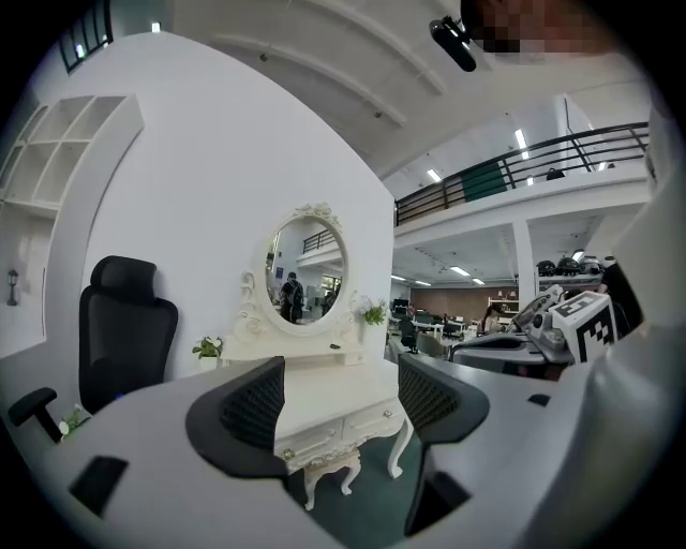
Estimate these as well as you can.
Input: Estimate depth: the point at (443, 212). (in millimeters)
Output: 2724 millimeters
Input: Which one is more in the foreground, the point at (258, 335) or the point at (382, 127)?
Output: The point at (258, 335)
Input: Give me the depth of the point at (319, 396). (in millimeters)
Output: 489 millimeters
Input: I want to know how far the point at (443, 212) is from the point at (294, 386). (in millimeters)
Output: 3453 millimeters
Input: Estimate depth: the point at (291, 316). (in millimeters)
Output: 764 millimeters
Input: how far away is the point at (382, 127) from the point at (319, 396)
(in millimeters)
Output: 5682 millimeters
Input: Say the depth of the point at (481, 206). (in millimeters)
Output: 2109 millimeters
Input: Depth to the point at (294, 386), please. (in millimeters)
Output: 522 millimeters
